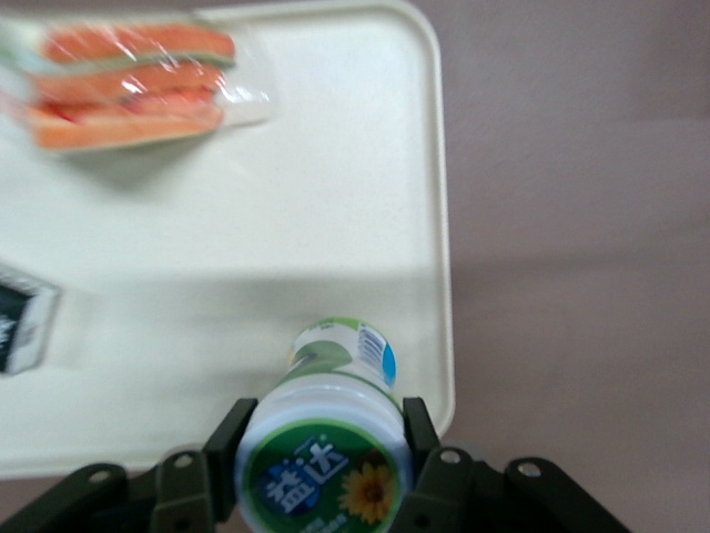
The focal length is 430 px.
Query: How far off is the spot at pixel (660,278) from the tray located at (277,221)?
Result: about 24.1 cm
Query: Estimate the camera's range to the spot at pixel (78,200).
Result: about 26.2 cm
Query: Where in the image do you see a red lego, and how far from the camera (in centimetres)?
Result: I can't answer that: there isn't a red lego in the photo.
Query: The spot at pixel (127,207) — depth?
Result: about 26.3 cm
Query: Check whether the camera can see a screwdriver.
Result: no
